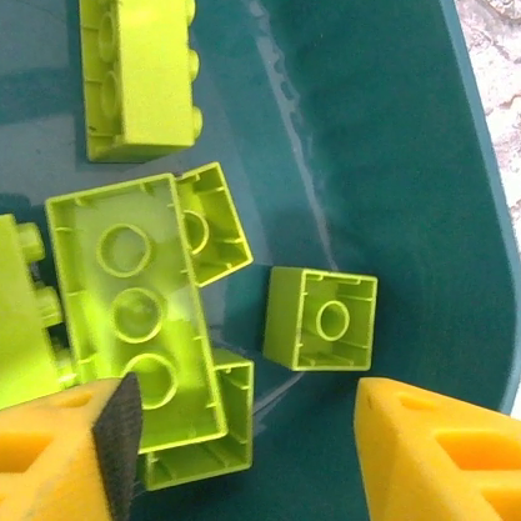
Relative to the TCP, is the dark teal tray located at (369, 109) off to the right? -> yes
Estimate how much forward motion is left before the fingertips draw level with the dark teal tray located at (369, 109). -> 89 mm
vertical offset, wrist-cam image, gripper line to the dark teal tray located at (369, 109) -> up by 37 mm
